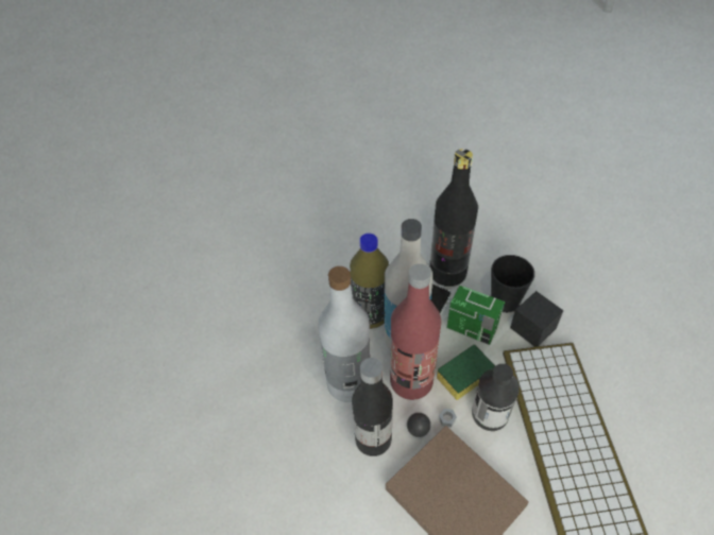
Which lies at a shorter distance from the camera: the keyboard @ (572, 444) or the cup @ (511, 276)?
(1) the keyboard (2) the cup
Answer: (1)
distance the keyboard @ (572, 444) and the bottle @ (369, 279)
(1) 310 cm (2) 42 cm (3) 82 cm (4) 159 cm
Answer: (2)
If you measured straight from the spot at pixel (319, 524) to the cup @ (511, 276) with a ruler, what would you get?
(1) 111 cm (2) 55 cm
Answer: (2)
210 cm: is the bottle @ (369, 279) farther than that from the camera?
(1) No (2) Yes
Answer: (1)
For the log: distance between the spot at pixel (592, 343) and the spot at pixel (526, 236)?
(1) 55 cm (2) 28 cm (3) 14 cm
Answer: (2)
